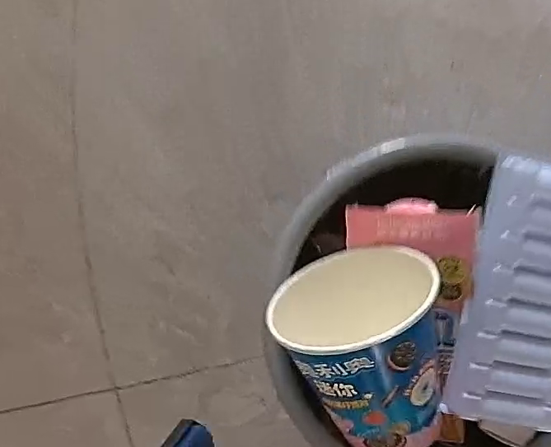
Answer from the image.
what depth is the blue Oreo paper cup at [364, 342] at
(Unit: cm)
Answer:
Approx. 22.1 centimetres
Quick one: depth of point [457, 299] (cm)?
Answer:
Approx. 26.8 centimetres
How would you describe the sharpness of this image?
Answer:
The image is somewhat soft and slightly blurred.
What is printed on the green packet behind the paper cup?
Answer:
The packet behind the paper cup is pink rather than green, and it shows printed pictures of round, dark cookies.
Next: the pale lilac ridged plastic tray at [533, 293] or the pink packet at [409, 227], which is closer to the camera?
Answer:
The pale lilac ridged plastic tray
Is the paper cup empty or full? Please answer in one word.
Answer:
Empty
